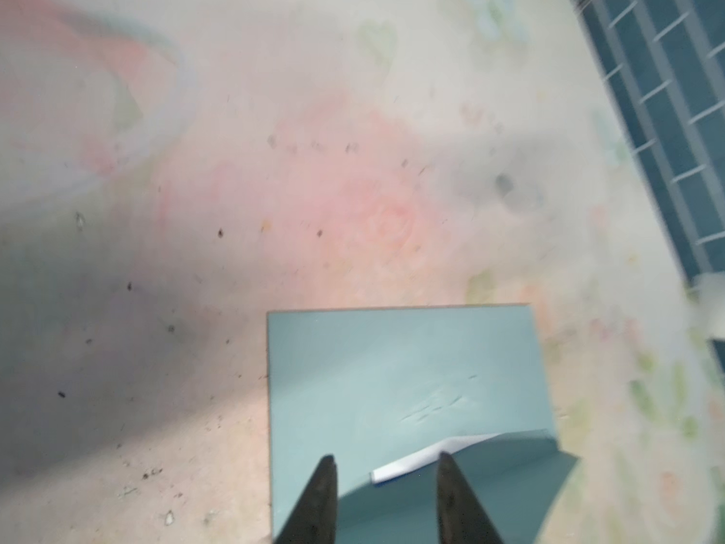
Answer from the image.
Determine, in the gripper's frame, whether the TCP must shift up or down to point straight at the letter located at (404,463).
down
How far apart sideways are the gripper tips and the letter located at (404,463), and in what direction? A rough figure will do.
right: 14 millimetres
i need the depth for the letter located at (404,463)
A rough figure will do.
201 millimetres
